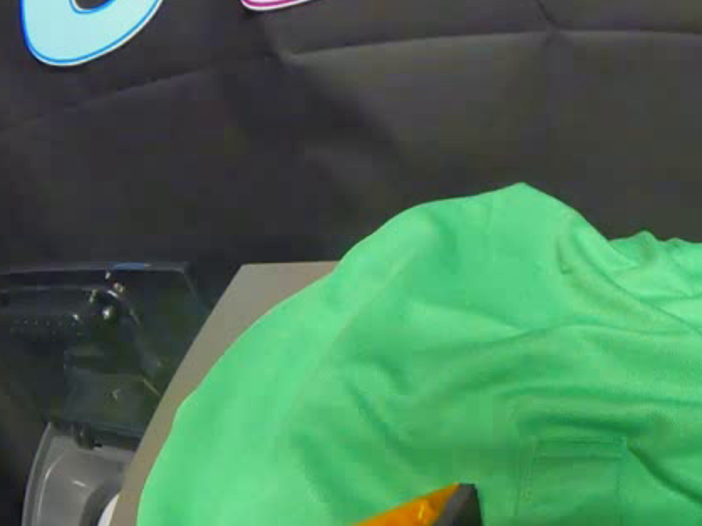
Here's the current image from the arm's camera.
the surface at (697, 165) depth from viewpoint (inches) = 24
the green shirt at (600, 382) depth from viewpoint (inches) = 5
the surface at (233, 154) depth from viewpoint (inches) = 29
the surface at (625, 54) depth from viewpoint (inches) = 22
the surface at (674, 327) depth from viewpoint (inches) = 5
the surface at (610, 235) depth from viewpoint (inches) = 28
